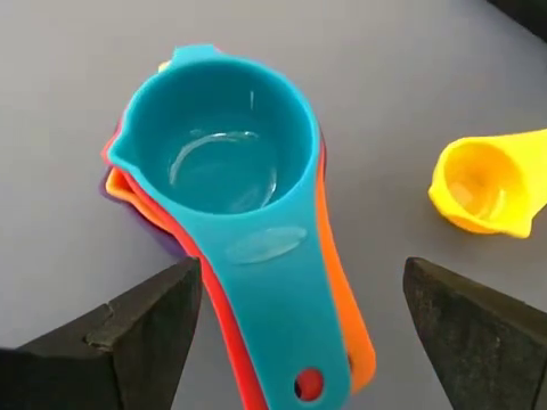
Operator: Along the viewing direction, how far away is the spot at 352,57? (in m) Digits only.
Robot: 0.213
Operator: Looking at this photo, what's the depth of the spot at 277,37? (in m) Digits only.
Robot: 0.214
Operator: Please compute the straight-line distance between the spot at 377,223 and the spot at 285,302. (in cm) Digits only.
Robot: 8.6
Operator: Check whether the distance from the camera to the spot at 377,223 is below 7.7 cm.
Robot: no
